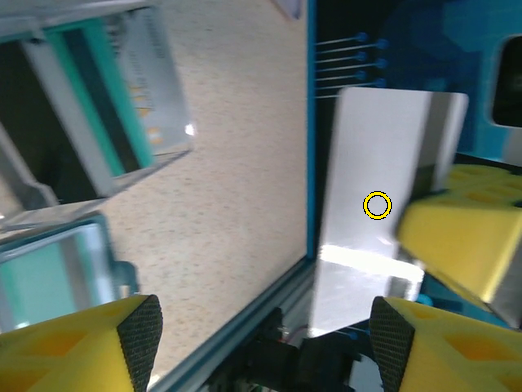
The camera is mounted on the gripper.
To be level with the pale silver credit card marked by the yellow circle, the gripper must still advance 2.6cm.
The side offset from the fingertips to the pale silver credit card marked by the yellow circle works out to 3.7cm right.
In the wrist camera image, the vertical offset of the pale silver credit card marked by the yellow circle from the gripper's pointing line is 2.2cm up.
